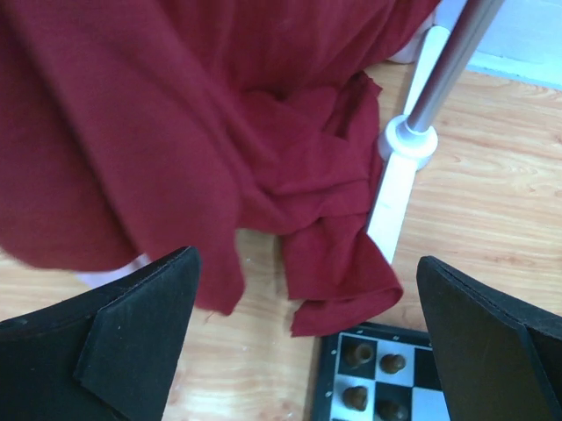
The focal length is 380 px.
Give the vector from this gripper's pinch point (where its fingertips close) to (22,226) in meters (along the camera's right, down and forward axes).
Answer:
(-0.114, -0.013, 0.010)

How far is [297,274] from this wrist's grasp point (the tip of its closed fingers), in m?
0.171

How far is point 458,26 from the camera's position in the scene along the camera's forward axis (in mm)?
265

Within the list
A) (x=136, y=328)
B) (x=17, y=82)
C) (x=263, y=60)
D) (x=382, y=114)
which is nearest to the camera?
(x=136, y=328)

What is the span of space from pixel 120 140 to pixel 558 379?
0.458ft

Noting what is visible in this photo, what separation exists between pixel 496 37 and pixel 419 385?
16.66 inches

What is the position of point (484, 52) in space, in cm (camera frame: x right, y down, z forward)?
(26.6, -20.8, 47.5)

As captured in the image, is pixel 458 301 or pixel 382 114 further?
pixel 382 114

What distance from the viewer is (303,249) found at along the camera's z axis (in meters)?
0.330

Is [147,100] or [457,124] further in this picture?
[457,124]

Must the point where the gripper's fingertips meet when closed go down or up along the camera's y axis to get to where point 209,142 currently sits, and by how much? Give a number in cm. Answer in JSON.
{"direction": "up", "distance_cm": 4.8}

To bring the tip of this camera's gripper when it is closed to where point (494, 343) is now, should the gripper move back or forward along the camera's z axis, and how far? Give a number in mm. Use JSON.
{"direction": "back", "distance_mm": 67}

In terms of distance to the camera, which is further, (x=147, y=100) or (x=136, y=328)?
(x=147, y=100)

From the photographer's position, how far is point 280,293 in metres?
0.341

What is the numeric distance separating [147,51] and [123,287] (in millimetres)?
75

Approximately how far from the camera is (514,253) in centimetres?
37.0

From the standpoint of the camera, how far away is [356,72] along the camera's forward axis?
0.424 metres

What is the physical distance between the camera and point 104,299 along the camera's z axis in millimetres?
94

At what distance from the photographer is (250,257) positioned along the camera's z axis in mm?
354

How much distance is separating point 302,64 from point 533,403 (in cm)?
28.7

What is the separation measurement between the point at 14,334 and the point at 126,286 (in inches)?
1.49

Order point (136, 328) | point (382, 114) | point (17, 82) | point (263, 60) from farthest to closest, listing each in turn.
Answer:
point (382, 114)
point (263, 60)
point (17, 82)
point (136, 328)

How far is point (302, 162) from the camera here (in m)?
0.318

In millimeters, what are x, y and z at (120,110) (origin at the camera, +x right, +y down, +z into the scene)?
(-54, -34, 132)

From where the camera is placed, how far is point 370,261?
0.317 metres

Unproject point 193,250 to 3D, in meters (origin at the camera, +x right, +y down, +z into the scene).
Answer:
(-0.033, 0.015, 0.147)

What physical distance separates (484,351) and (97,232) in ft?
0.505
